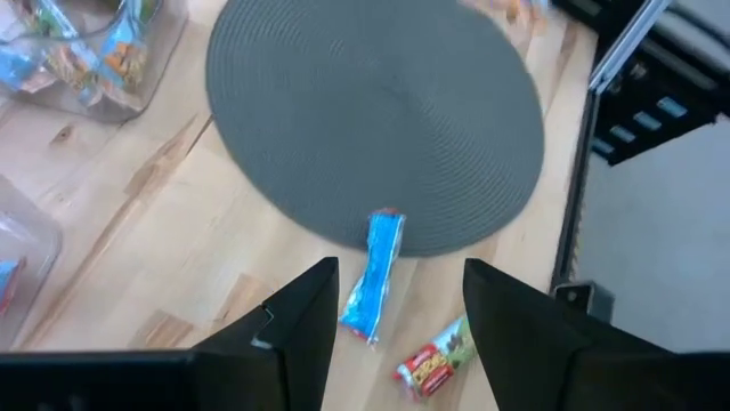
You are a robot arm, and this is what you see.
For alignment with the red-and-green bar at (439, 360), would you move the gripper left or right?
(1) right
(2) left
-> 1
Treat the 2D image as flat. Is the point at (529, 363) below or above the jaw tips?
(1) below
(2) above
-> 1
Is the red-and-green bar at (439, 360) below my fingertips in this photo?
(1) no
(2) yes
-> 2
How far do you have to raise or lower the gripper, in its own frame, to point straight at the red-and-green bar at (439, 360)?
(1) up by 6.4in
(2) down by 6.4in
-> 2
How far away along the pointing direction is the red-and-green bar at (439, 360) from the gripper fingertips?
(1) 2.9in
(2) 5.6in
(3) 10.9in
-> 2
